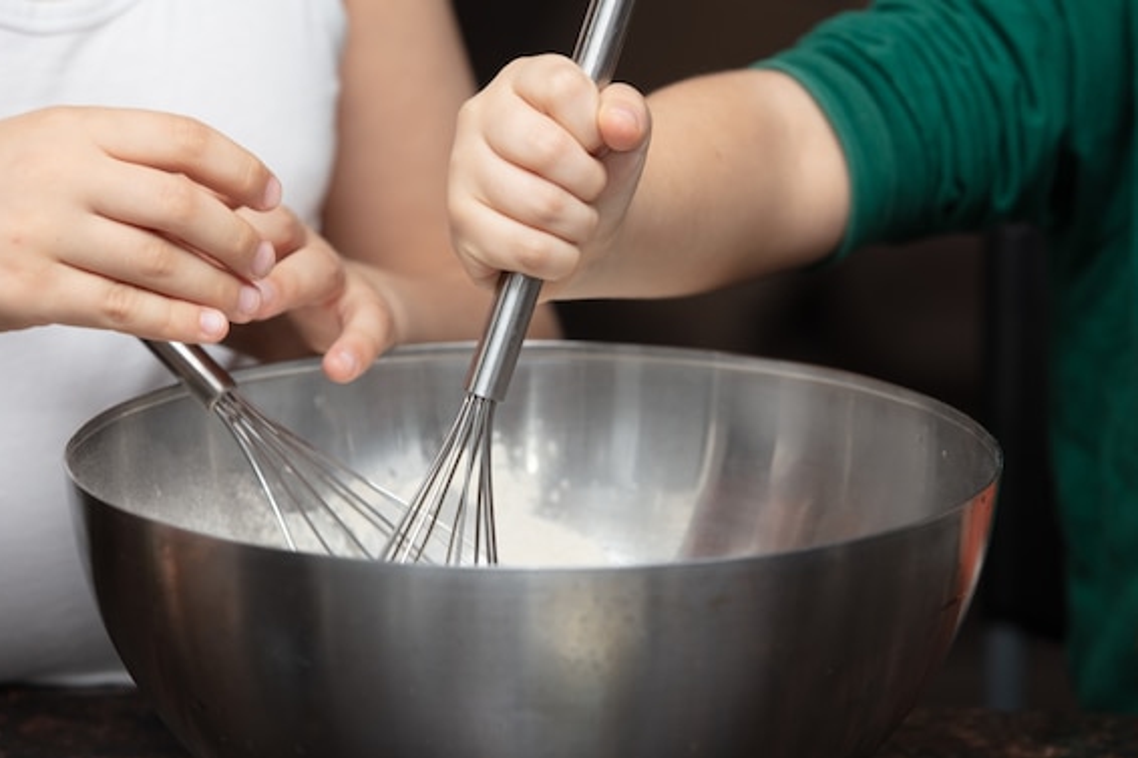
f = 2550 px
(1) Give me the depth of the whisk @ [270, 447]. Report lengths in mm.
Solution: 766
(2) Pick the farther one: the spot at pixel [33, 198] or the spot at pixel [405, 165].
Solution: spot at pixel [405, 165]
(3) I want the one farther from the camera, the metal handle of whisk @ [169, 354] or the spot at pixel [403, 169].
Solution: spot at pixel [403, 169]
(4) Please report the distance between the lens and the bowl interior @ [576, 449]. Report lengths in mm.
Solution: 797
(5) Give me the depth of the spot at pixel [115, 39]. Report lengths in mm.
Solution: 881
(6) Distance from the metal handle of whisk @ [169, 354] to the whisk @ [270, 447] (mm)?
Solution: 45
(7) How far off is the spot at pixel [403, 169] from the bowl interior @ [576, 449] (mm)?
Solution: 231
